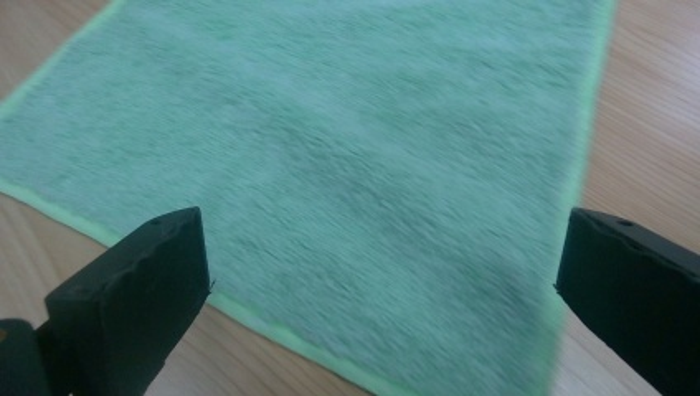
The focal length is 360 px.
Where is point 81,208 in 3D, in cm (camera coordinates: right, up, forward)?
(-10.8, -0.5, 14.4)

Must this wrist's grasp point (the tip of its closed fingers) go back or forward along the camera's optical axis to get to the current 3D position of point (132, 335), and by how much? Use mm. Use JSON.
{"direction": "back", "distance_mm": 52}

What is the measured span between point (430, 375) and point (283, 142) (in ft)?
0.334

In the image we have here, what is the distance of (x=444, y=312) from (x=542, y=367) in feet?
0.102

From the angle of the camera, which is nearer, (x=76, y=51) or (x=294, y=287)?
(x=294, y=287)

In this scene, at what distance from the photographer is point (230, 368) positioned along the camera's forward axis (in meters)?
0.112

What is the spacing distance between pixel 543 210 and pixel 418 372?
0.234 ft

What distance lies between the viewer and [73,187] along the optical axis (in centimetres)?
14.9

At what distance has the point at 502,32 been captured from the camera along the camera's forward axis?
170 millimetres

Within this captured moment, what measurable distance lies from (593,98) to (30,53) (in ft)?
0.913

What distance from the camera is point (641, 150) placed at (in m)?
0.135

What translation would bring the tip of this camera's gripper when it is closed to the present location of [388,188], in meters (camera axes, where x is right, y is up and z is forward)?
(0.006, 0.010, 0.024)

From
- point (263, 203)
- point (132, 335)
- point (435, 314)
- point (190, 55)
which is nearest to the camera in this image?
point (132, 335)

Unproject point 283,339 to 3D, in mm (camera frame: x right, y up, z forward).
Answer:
(-21, -45, 115)

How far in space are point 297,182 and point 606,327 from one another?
10.5cm

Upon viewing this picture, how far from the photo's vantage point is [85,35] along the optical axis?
0.195 meters

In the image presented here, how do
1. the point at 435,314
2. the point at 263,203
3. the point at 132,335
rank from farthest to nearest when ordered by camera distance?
1. the point at 263,203
2. the point at 435,314
3. the point at 132,335

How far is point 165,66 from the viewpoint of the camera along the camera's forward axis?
0.581ft

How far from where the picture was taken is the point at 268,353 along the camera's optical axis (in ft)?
0.372

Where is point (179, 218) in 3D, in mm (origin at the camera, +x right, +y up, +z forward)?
(-37, -5, 78)

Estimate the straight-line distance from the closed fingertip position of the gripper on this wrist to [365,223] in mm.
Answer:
19

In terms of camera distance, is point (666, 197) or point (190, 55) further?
point (190, 55)

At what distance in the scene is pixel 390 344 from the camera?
0.368ft

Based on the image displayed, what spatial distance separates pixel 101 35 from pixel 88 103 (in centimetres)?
5.0

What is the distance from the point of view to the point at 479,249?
0.123 meters

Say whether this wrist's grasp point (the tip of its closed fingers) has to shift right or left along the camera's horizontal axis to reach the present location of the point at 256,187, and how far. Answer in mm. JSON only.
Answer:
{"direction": "left", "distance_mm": 45}

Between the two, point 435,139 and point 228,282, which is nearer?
point 228,282
